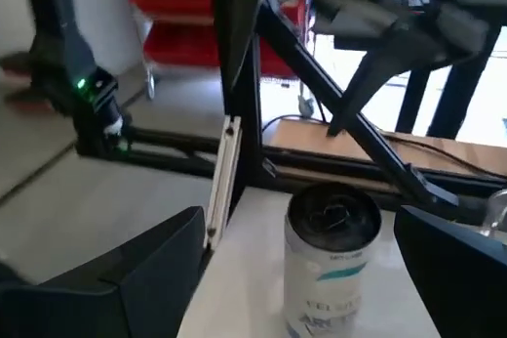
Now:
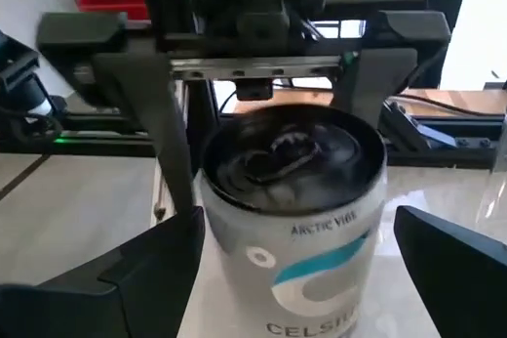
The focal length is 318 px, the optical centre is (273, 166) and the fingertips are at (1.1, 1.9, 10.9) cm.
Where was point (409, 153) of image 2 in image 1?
[415, 204]
